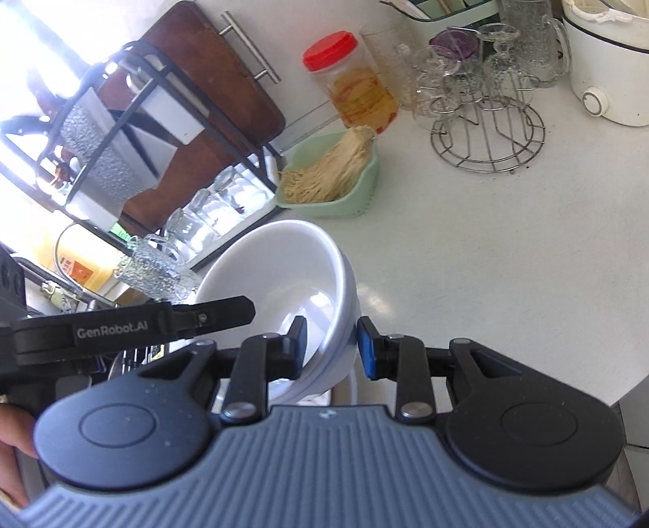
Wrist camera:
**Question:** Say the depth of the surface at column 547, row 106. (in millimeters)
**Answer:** 320 millimeters or so.

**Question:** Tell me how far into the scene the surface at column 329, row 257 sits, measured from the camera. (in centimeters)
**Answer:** Approximately 15.5 centimeters.

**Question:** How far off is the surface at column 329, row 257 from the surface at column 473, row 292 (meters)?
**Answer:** The distance is about 0.194 meters.

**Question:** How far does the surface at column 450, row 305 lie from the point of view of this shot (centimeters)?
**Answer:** Close to 28.2 centimeters.

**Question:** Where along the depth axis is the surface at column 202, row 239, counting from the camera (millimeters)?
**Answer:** About 551 millimeters from the camera.

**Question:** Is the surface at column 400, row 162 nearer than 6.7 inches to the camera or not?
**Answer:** no

